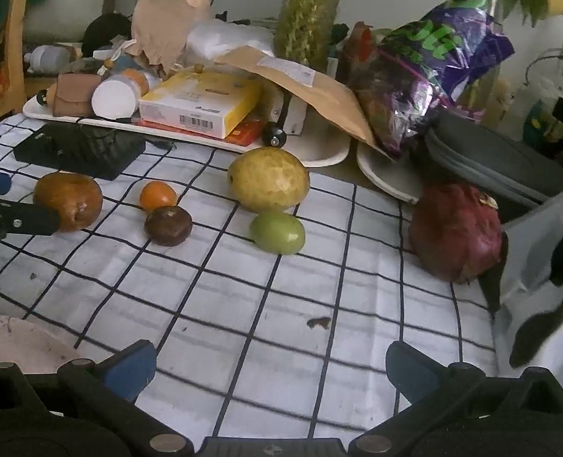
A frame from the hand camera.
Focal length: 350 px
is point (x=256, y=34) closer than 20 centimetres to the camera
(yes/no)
no

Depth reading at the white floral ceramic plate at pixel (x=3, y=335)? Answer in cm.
13.6 centimetres

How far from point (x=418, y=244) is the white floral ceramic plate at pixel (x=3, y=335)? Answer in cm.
28.1 centimetres

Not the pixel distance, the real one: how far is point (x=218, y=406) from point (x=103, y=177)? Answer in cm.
22.8 centimetres

